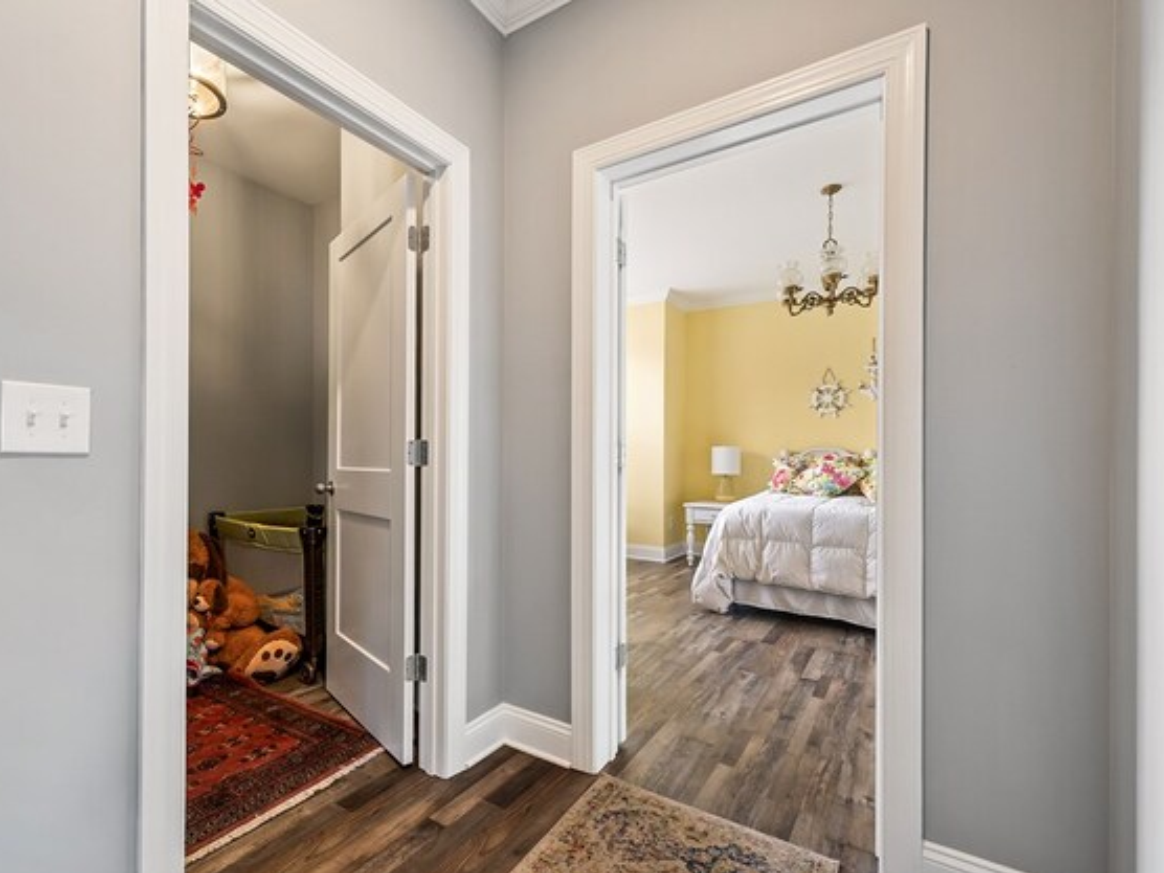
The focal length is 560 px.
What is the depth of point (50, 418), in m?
0.967
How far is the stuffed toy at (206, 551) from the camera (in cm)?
294.4
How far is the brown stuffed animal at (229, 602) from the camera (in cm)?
283.6
